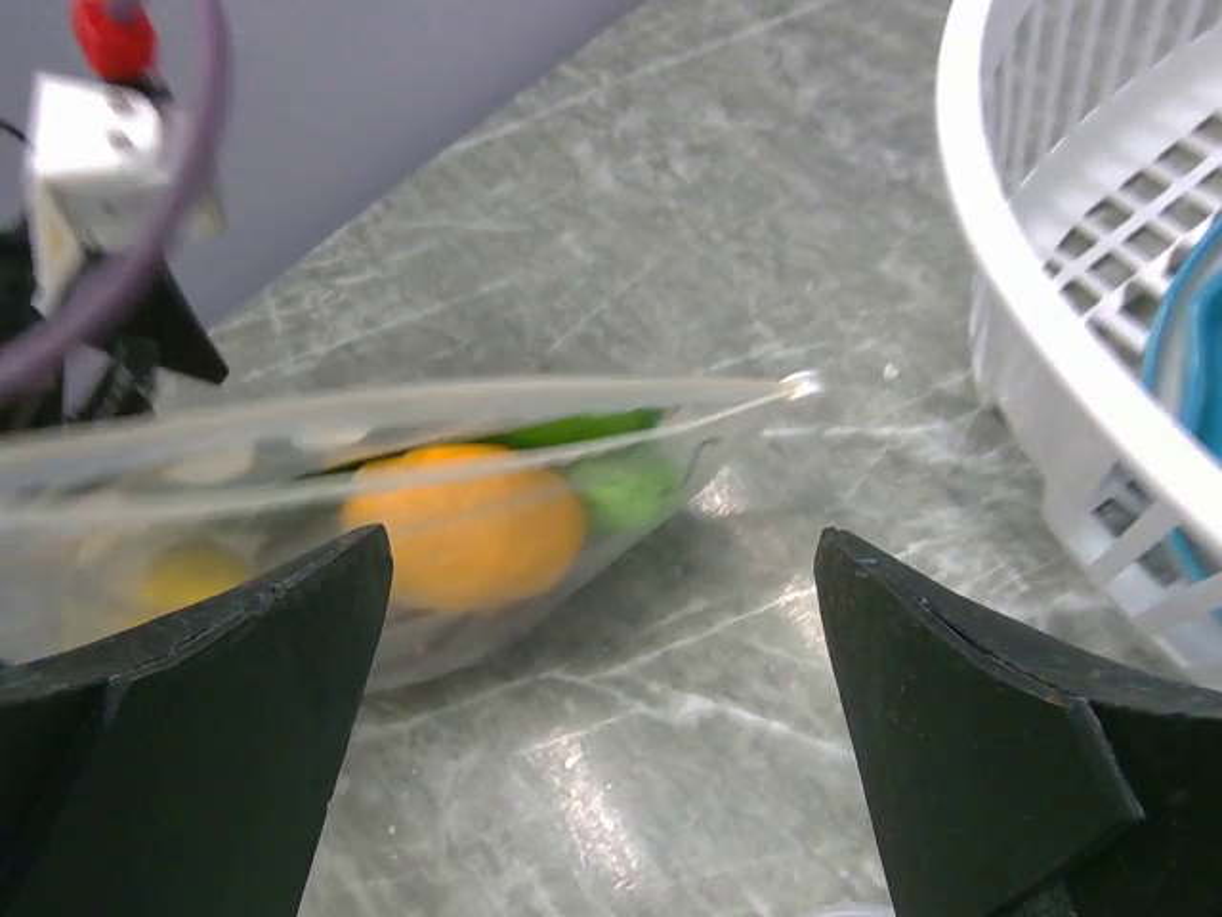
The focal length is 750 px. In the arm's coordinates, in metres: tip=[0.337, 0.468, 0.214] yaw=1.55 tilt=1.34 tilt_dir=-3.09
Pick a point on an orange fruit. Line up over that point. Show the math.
Orange fruit: pixel (485, 543)
Spot straight below the gripper: (750, 693)
Offset right in the image ≈ -0.076 m
Offset up in the image ≈ 0.040 m
Image right, in the arm's axes = (cos(yaw), sin(yaw)) = (cos(1.55), sin(1.55)) = (0.021, 1.000)
Image up, in the arm's axes = (-sin(yaw), cos(yaw)) = (-1.000, 0.021)
Move = offset right × image right + offset up × image up = -0.076 × (0.021, 1.000) + 0.040 × (-1.000, 0.021) = (-0.042, -0.075) m
New position = tip + move = (0.337, 0.468) + (-0.042, -0.075) = (0.295, 0.393) m
Length of the move = √((-0.042)² + (-0.075)²) = 0.086 m
Lined up before the move (within 0.02 m)? 0.086 ≥ 0.02, so no
